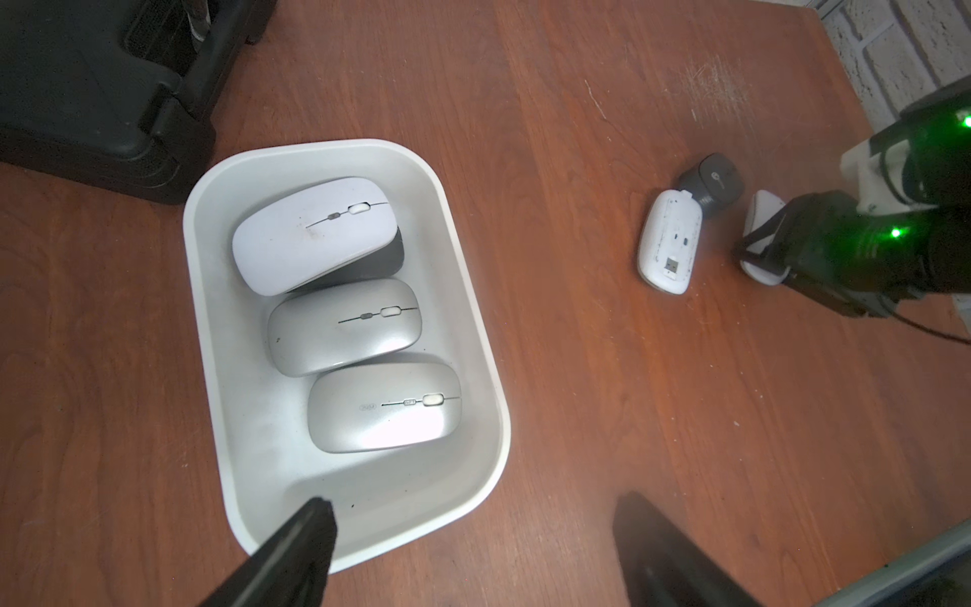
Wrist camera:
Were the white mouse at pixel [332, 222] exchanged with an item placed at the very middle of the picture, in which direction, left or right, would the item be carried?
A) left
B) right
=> A
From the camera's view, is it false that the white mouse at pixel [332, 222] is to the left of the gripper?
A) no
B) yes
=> A
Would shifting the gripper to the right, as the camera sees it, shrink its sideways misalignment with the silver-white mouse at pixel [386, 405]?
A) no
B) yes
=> A
